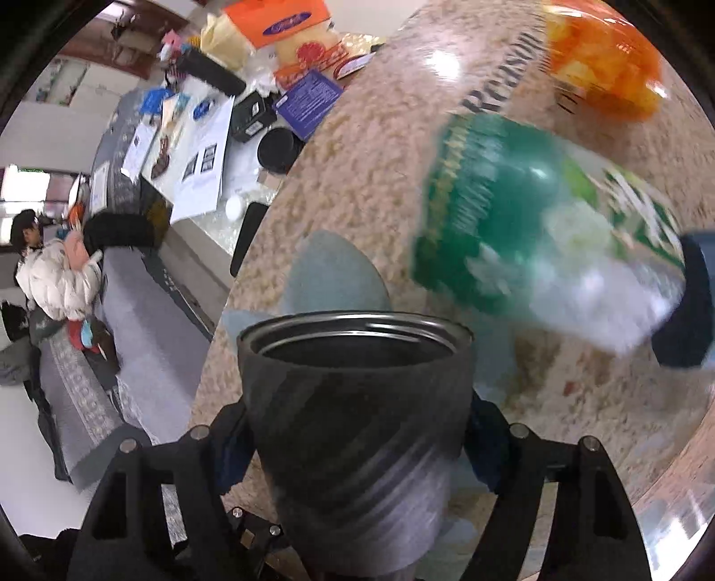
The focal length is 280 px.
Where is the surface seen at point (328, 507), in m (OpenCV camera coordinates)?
(-0.009, 0.058, 0.062)

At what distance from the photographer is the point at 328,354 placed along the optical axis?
4.36 inches

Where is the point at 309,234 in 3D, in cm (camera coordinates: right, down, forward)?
(-2.5, -3.4, 13.3)

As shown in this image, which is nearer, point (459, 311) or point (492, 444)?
point (492, 444)

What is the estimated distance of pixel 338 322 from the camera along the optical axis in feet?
0.358

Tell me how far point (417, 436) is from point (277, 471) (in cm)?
4.3

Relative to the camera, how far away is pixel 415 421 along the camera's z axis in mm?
60

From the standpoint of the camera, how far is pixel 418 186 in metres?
0.116

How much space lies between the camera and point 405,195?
4.65 inches

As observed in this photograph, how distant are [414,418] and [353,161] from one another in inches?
4.61

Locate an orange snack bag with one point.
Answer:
(599, 58)

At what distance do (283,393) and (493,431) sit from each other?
0.066 metres

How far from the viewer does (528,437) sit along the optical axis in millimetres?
66

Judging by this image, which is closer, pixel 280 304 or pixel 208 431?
pixel 208 431

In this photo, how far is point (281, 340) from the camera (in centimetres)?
10.0

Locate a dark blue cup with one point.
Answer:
(359, 439)

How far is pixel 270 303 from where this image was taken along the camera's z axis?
14.3 cm

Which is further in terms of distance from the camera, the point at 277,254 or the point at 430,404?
the point at 277,254

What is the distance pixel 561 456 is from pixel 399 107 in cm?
16.2
